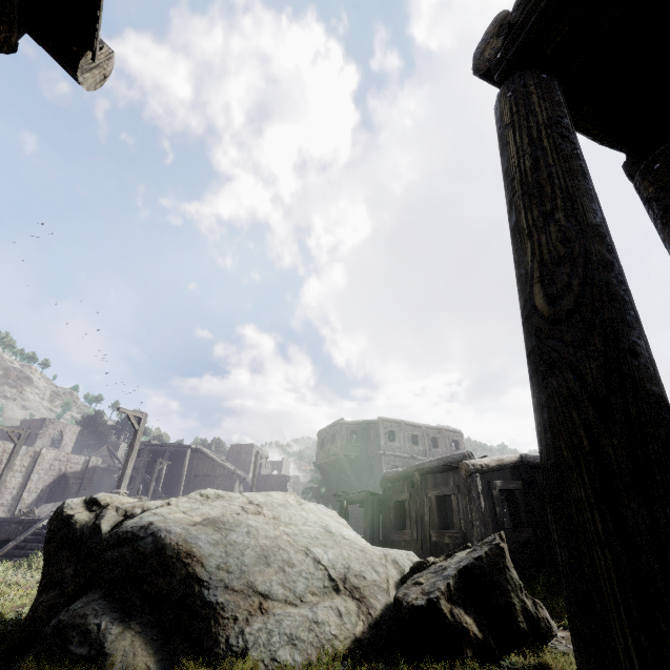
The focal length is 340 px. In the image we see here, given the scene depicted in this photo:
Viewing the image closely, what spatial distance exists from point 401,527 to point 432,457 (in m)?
17.7

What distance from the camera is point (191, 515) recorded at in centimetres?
579

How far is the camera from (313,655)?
4.32m

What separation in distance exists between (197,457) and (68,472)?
1256 cm

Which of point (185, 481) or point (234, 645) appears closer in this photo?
point (234, 645)

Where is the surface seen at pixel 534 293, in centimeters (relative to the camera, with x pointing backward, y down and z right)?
(-156, -19, 93)

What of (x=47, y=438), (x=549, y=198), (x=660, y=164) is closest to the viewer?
(x=549, y=198)

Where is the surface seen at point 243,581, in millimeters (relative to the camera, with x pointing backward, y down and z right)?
(-4662, 3418, -1268)

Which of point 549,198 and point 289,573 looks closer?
point 549,198

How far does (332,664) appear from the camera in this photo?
3.93 meters

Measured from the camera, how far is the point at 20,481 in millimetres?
31735

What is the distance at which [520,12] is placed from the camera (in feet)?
8.04

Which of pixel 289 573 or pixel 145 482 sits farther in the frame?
pixel 145 482

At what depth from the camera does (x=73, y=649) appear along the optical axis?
3697 mm

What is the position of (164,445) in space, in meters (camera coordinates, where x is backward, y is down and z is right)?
(-37.72, 12.44, -19.11)

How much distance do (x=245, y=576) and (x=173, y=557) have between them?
3.40 feet

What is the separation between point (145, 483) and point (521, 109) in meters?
45.1

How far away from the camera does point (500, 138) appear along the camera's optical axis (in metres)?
2.26

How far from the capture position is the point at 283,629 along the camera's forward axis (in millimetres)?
4323

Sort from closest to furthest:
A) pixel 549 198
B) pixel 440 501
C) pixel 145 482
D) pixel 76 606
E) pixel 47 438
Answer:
pixel 549 198, pixel 76 606, pixel 440 501, pixel 145 482, pixel 47 438

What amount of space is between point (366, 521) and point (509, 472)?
552 centimetres

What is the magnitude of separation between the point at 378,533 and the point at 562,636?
7.39 meters

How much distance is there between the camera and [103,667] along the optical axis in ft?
11.7
